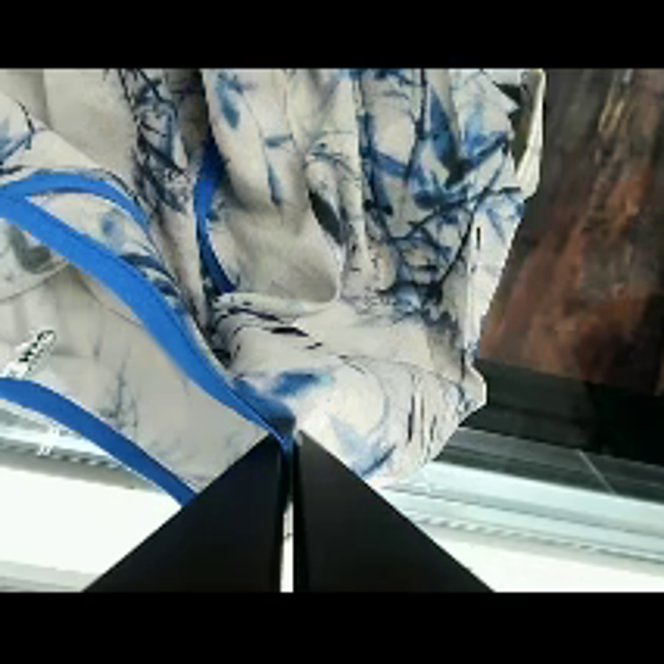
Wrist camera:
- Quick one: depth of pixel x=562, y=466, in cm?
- Roughly 53.2 centimeters.
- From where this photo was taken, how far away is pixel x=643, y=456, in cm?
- Roughly 53.6 centimeters.
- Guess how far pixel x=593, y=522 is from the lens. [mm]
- Roughly 548 millimeters.
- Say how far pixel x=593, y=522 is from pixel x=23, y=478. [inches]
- Roughly 16.4 inches.
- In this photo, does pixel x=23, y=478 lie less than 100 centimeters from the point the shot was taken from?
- Yes.
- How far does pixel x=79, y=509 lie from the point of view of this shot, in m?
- Roughly 0.471 meters.
